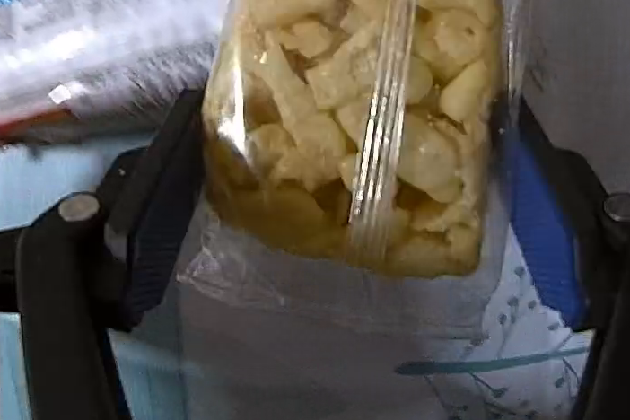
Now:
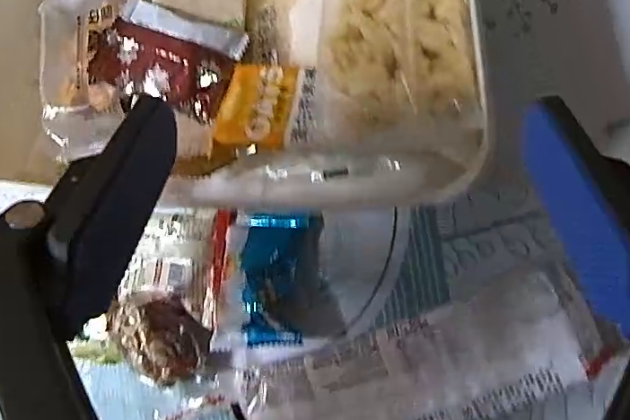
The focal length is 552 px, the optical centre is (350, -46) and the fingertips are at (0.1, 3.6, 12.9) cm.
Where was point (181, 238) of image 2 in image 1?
out of view
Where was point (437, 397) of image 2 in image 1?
[110, 48]
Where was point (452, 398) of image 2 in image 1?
[123, 52]
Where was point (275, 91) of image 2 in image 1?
out of view
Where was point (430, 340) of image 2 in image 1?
out of view
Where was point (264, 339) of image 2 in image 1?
out of view
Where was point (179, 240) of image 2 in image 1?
out of view
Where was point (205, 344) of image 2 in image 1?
out of view
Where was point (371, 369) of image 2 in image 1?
[63, 9]
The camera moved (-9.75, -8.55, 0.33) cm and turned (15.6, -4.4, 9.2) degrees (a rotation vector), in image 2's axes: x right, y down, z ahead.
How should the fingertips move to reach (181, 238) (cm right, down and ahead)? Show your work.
In image 1: out of view, so can't triangulate
Depth: about 27.1 cm
Right of the camera: about -9.5 cm
Down from the camera: about 16.0 cm
Offset = (right, down, depth) - fingertips = (-9.5, 16.0, 27.1) - (0.1, 3.6, 12.9) = (-9.6, 12.4, 14.2) cm
Is that point where the fingertips would close? no
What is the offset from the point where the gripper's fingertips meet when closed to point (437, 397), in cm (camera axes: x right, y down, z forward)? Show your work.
In image 1: (110, 48)
Lens distortion: too large to triangulate
Depth: about 16.5 cm
Right of the camera: about 3.5 cm
Down from the camera: about 17.6 cm
Offset = (right, down, depth) - fingertips = (3.5, 17.6, 16.5) - (0.1, 3.6, 12.9) = (3.4, 14.0, 3.6) cm
Is that point where the fingertips would close? no
